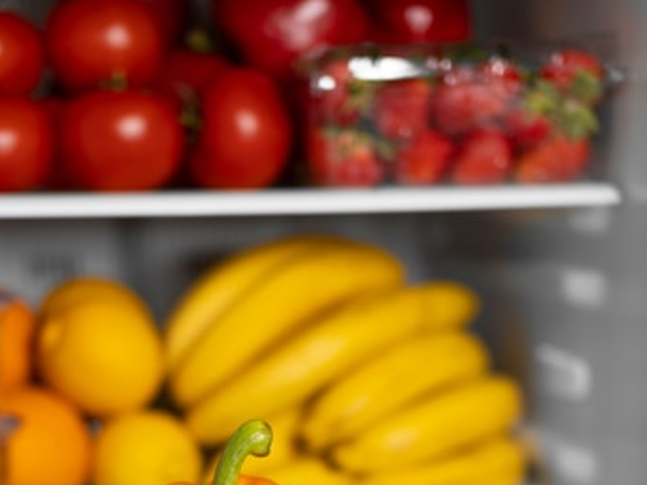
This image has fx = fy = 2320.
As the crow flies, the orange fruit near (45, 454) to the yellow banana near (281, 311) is 0.16 meters.
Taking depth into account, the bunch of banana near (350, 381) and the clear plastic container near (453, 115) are 0.17 meters apart.
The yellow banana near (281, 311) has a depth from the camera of 1.35 meters.
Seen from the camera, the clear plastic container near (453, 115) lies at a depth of 1.26 meters.
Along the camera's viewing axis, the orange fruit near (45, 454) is 1.31 meters out.
